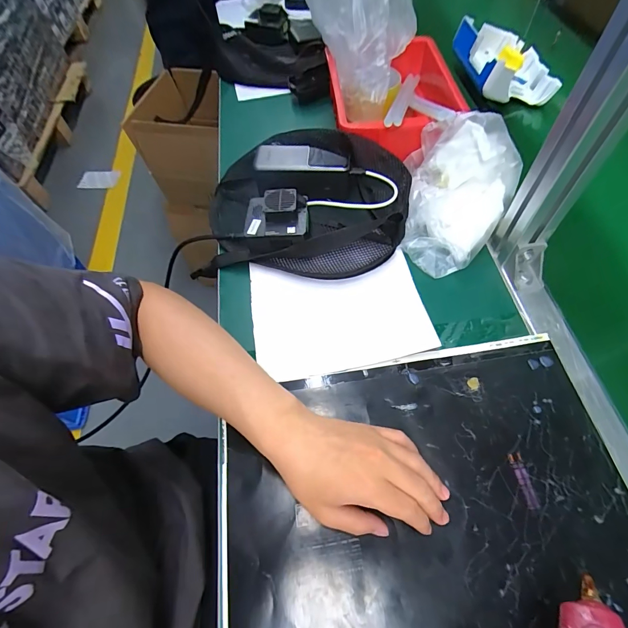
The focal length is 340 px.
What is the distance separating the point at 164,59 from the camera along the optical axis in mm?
1278

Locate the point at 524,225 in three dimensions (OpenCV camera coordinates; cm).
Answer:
(23.0, -9.3, 36.8)

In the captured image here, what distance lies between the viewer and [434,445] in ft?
1.022

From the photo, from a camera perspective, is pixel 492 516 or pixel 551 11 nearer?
pixel 492 516

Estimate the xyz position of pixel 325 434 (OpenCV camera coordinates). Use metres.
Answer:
(0.010, 0.101, 0.274)

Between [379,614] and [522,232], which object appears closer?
[379,614]

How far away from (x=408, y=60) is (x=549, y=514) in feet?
2.229

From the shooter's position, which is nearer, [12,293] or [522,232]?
[12,293]

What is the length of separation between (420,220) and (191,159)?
0.764 m

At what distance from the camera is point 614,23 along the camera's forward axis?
0.249 meters

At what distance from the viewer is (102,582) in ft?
0.801

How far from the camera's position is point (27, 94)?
184.7cm

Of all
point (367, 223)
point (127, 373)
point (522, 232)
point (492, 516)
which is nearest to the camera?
point (492, 516)

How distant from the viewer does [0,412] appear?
0.742ft

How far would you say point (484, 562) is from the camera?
258mm

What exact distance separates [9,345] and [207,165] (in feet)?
2.817

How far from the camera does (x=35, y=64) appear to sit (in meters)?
1.877

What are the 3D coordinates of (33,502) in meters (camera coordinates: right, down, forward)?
(-0.170, 0.117, 0.211)

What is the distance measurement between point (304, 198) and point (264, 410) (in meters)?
0.291

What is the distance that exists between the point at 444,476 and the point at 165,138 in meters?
1.006

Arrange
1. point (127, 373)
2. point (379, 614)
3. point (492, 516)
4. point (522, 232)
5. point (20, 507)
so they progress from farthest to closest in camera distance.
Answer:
point (522, 232)
point (127, 373)
point (492, 516)
point (379, 614)
point (20, 507)

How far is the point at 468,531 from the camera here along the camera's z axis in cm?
27.1

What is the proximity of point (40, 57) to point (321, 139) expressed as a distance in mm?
2239
